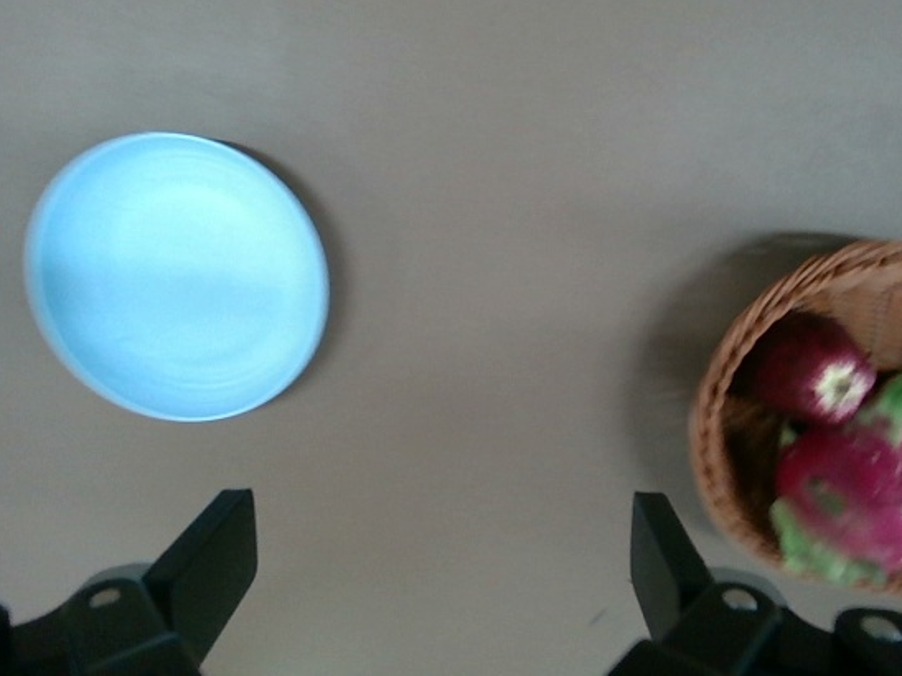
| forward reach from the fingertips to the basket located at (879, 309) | 29.7cm |
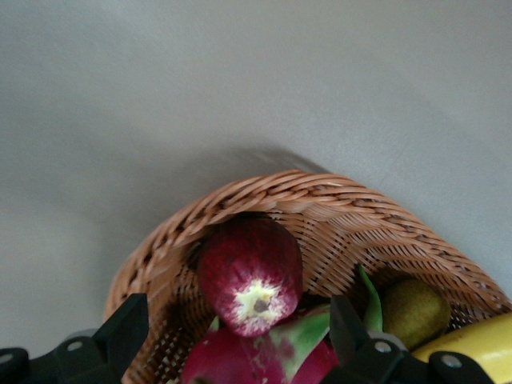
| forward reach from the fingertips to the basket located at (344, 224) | 7.5cm |
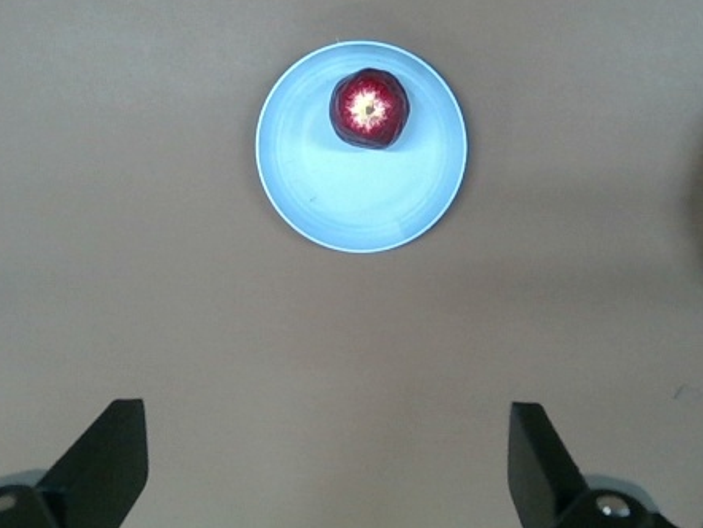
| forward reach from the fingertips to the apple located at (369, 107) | 36.2cm |
